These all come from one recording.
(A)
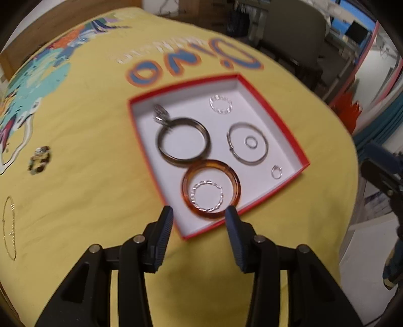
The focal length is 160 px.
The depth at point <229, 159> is 21.3 centimeters.
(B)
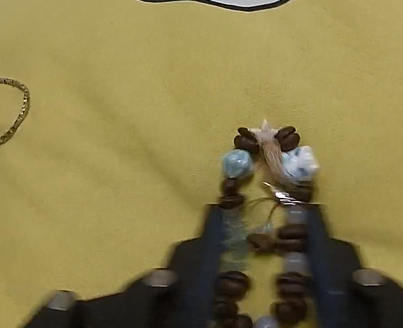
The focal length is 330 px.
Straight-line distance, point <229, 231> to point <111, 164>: 5.9 centimeters.
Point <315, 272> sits 8.3 centimeters from the camera.
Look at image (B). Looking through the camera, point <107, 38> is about 18.1 centimeters away.
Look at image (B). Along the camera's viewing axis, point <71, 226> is 12.8 centimeters out.
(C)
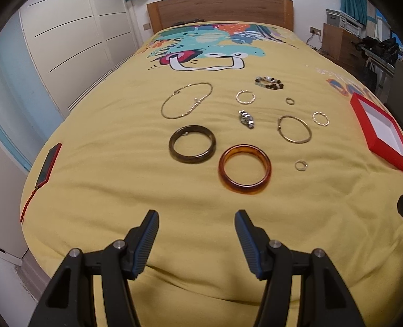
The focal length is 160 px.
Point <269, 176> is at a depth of 20.0 centimeters.
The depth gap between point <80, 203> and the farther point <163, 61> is 34.7 centimeters.
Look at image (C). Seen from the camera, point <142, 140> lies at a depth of 27.6 centimeters.
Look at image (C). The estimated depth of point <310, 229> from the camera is 14.7 centimeters.
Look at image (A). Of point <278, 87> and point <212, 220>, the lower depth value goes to point <212, 220>.
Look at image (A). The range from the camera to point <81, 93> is 24.0 centimeters.
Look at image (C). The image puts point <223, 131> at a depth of 26.2 centimeters.
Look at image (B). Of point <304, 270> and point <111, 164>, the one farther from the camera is point <111, 164>.
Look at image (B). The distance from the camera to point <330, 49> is 13.7 centimeters.
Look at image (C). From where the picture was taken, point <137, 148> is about 26.5 centimeters away.
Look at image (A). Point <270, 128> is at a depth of 23.6 centimeters.
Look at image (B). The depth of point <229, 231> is 10.7 centimeters.
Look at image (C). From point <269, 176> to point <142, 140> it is 21.8 centimeters.
